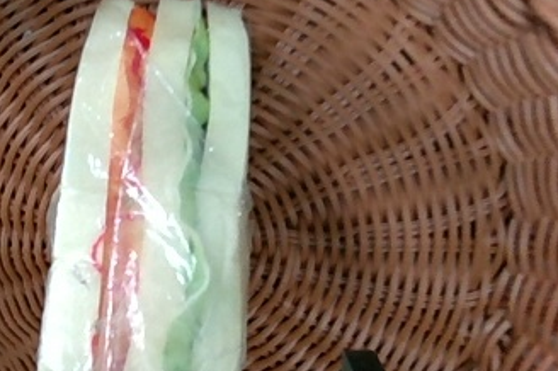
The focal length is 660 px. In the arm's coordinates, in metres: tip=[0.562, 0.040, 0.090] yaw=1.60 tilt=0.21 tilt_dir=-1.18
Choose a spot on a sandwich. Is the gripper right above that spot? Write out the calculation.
Sandwich: pixel (152, 264)
Going straight down, the gripper lands at: (143, 331)
Offset right in the image ~ 0.000 m
Offset up in the image ~ 0.015 m
Image right, in the arm's axes = (cos(yaw), sin(yaw)) = (cos(1.60), sin(1.60)) = (-0.029, 1.000)
Image up, in the arm's axes = (-sin(yaw), cos(yaw)) = (-1.000, -0.029)
Move = offset right * image right + offset up * image up = 0.000 * (-0.029, 1.000) + 0.015 * (-1.000, -0.029) = (-0.015, 0.000) m
Target = tip + move = (0.562, 0.040) + (-0.015, 0.000) = (0.547, 0.040) m
Distance to move = sqrt((-0.015)**2 + 0.000**2) = 0.015 m
Lined up (within 0.02 m)? 0.015 < 0.02, so yes
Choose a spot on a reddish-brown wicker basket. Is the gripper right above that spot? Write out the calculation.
Reddish-brown wicker basket: pixel (443, 130)
Going straight down, the gripper lands at: (143, 331)
Offset right in the image ~ 0.081 m
Offset up in the image ~ 0.033 m
Image right, in the arm's axes = (cos(yaw), sin(yaw)) = (cos(1.60), sin(1.60)) = (-0.029, 1.000)
Image up, in the arm's axes = (-sin(yaw), cos(yaw)) = (-1.000, -0.029)
Move = offset right * image right + offset up * image up = 0.081 * (-0.029, 1.000) + 0.033 * (-1.000, -0.029) = (-0.035, 0.080) m
Target = tip + move = (0.562, 0.040) + (-0.035, 0.080) = (0.527, 0.120) m
Distance to move = sqrt((-0.035)**2 + 0.080**2) = 0.087 m
Lined up (within 0.02 m)? 0.087 >= 0.02, so no
